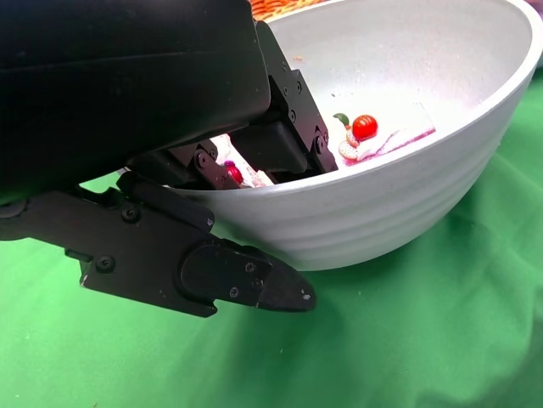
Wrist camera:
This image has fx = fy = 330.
[request] Verify: the point at (182, 320) has smaller depth from the camera than the point at (1, 309). True or false?
[reply] true
[request] How far away from the viewer does the point at (423, 192) sit in inches?
[reply] About 5 inches.
[request] how far away is the point at (509, 131) from the camera in this shot
Use inches.
[reply] 9 inches.
